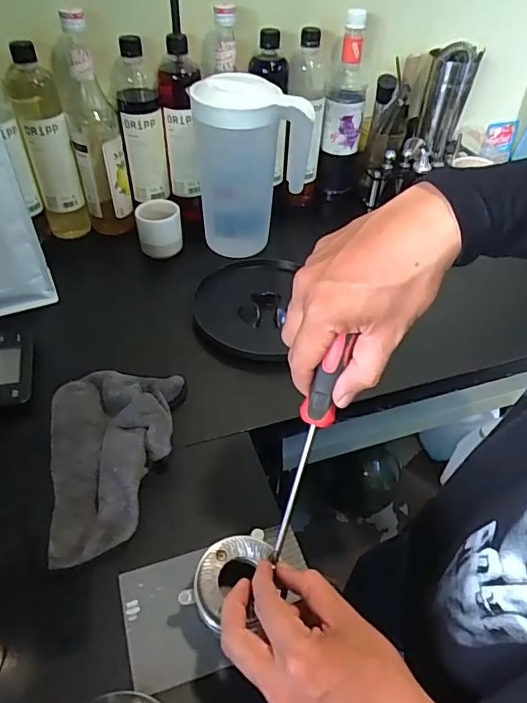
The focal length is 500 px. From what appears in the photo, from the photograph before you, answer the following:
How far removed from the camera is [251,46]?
774 mm

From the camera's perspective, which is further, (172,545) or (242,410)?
(242,410)

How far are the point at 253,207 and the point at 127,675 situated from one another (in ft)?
2.116

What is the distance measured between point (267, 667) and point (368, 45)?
93.3cm

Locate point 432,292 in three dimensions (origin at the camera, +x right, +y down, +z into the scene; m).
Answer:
(0.102, -0.036, 0.301)

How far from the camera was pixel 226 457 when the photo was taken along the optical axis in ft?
1.735

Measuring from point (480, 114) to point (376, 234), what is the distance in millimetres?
1105

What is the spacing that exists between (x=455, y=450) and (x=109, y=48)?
1412 millimetres

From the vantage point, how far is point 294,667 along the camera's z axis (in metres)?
0.301

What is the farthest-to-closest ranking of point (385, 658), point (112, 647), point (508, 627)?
point (112, 647)
point (385, 658)
point (508, 627)

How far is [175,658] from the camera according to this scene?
40.1cm

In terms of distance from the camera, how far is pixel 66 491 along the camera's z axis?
489mm

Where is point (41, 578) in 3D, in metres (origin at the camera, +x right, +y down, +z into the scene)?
(-0.197, 0.201, 0.440)

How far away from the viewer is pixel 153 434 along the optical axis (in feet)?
1.624

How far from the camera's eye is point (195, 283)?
0.781 meters

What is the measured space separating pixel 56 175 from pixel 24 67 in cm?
14.2

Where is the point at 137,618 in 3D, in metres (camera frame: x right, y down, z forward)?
(-0.107, 0.226, 0.420)

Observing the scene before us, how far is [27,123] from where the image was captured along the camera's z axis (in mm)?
672

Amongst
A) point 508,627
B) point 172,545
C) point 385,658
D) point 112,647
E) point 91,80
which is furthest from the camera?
point 91,80

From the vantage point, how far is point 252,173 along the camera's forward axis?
72.9cm

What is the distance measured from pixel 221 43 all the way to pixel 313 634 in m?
0.715

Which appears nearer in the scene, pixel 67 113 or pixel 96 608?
pixel 96 608
